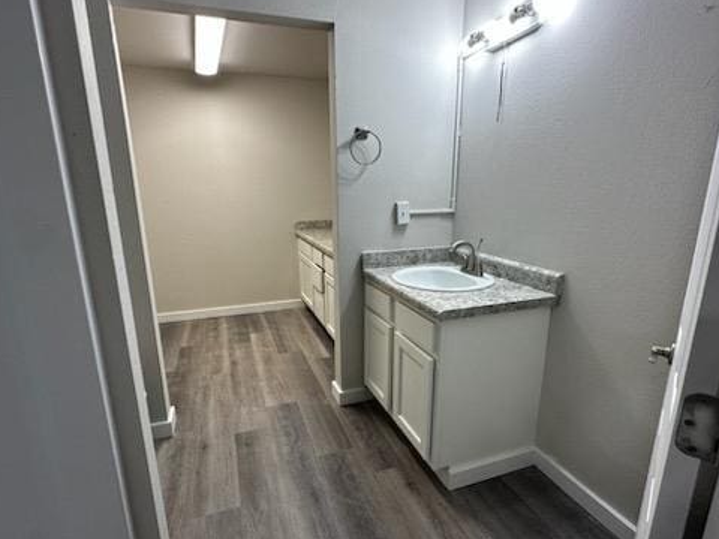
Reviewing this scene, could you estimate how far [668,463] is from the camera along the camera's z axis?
0.50 meters

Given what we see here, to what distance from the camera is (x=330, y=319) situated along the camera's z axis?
9.92 feet

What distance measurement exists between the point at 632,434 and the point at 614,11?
4.81ft

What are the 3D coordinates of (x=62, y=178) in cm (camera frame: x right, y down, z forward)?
(-60, -18, 74)

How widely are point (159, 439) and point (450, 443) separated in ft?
4.95

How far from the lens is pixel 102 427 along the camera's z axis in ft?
2.76

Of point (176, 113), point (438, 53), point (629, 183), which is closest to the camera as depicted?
point (629, 183)

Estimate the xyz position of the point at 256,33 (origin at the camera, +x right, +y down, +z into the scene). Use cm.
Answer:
(-69, -156, 251)

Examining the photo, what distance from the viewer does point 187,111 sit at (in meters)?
3.38

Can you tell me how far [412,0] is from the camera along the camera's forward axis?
1.94 m

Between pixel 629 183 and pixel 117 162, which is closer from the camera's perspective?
pixel 629 183

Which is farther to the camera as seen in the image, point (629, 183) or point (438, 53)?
point (438, 53)

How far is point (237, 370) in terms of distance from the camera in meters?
2.70

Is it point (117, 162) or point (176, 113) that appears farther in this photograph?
point (176, 113)

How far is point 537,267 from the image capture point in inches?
67.1

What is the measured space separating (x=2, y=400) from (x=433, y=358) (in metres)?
1.29

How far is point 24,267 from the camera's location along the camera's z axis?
732 millimetres

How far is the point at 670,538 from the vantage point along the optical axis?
0.50m

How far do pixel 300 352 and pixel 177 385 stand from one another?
92 centimetres

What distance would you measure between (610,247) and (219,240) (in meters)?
3.27

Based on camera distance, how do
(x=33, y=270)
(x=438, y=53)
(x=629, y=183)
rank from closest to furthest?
(x=33, y=270)
(x=629, y=183)
(x=438, y=53)

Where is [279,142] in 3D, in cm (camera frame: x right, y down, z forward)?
(-80, -124, 371)

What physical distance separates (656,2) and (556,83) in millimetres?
368
